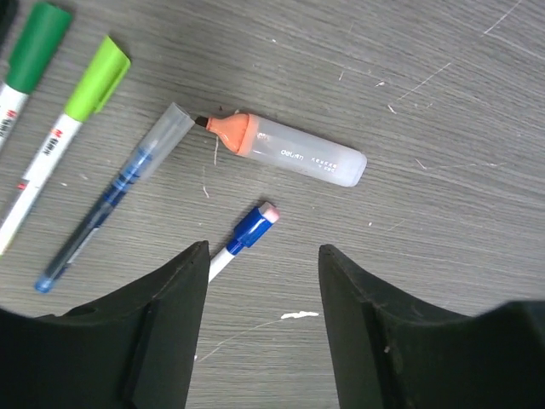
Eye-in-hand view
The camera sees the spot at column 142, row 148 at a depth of 176 mm.
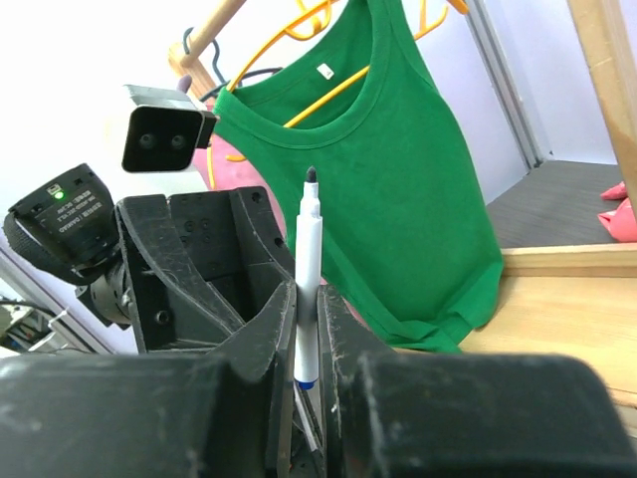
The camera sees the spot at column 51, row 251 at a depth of 245 mm.
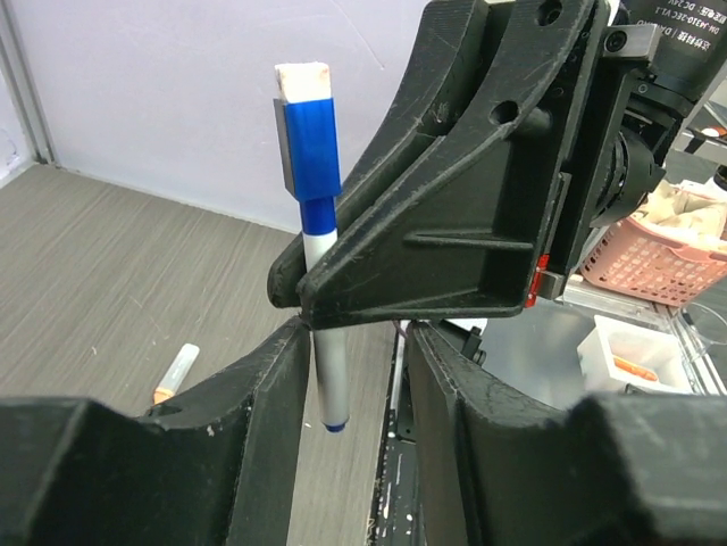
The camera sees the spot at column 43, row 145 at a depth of 827 mm.
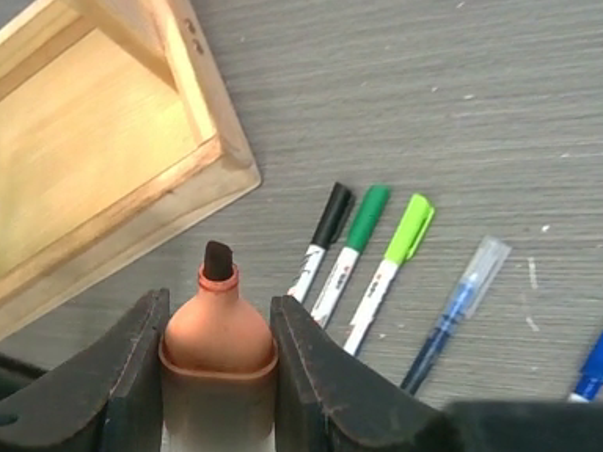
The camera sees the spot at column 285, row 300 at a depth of 138 mm.
